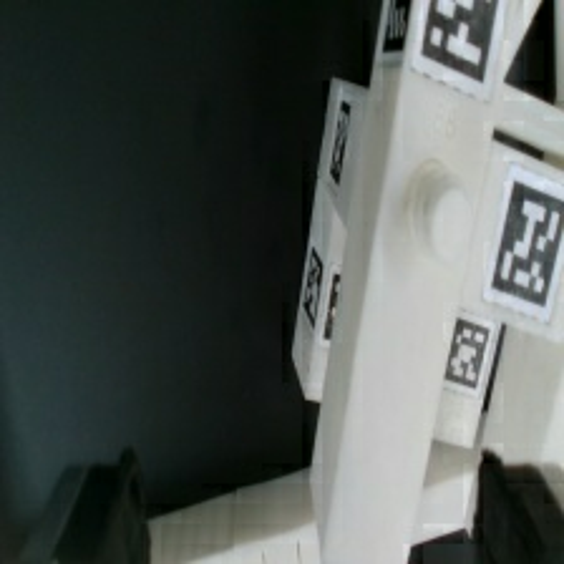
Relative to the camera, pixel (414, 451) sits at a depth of 13.3 cm.
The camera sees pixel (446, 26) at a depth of 11.3 cm.
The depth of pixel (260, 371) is 23.9 cm.
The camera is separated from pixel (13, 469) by 23.8 cm.
